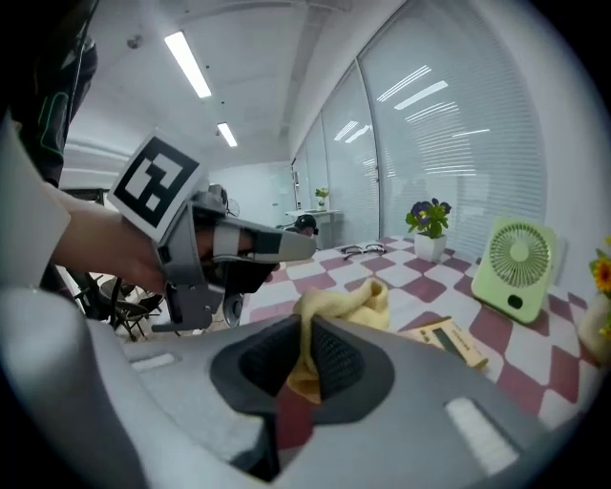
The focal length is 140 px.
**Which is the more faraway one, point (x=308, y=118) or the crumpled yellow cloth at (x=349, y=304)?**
Point (x=308, y=118)

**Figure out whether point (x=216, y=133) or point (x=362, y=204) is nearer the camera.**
Point (x=362, y=204)

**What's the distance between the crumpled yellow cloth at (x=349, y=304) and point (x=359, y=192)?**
Approx. 4.9 ft

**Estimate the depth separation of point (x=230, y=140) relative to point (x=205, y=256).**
Approx. 9.5 ft

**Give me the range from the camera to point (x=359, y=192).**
Approx. 4.6 ft

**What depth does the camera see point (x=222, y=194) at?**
Approx. 0.5 ft

